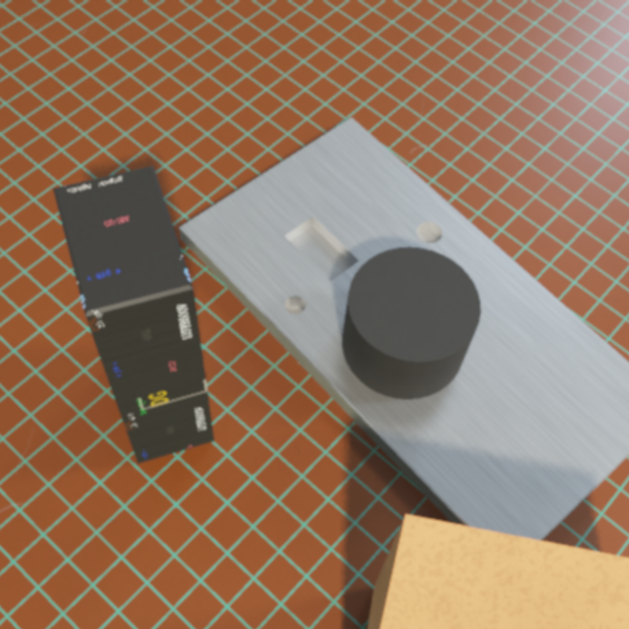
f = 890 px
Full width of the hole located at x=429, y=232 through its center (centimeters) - 1.0 centimeters
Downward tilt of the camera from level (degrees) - 60 degrees
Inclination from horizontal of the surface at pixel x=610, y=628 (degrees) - 48 degrees
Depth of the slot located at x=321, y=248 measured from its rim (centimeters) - 0.6 centimeters
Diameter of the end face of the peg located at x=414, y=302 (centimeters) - 4.3 centimeters
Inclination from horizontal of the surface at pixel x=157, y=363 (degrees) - 90 degrees
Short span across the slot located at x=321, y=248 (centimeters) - 1.4 centimeters
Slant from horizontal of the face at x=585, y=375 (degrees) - 0 degrees
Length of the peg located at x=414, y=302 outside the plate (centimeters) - 2.8 centimeters
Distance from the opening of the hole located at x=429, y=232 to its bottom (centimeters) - 0.5 centimeters
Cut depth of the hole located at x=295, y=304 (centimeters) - 0.7 centimeters
